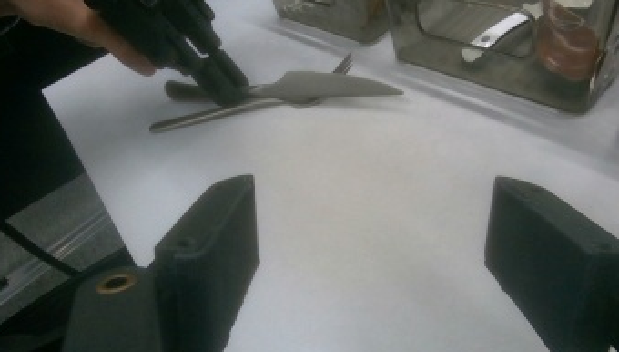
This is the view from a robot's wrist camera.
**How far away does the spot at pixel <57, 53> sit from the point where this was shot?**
1.184 m.

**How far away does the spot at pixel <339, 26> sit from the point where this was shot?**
0.360 m.

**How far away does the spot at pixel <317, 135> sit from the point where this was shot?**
0.288 m.

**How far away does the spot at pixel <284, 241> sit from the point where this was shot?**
0.233 m.

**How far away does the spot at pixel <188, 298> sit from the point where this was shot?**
0.068 m.

